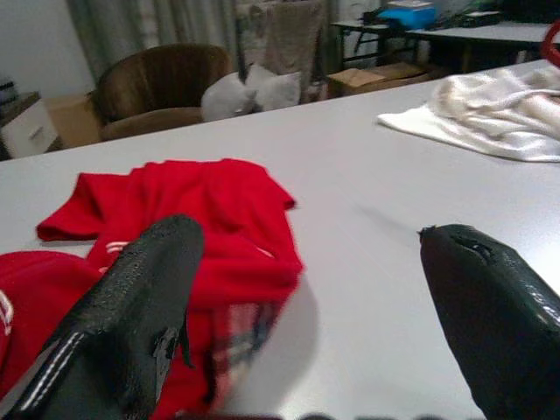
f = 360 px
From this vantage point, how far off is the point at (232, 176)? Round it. Approximately 42 centimeters
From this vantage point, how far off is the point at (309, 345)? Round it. Approximately 25 centimeters
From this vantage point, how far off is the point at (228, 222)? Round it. Approximately 33 centimeters
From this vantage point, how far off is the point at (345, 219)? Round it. Approximately 37 centimeters
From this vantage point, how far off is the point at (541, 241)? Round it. Approximately 31 centimeters
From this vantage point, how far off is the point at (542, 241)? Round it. Approximately 31 centimeters
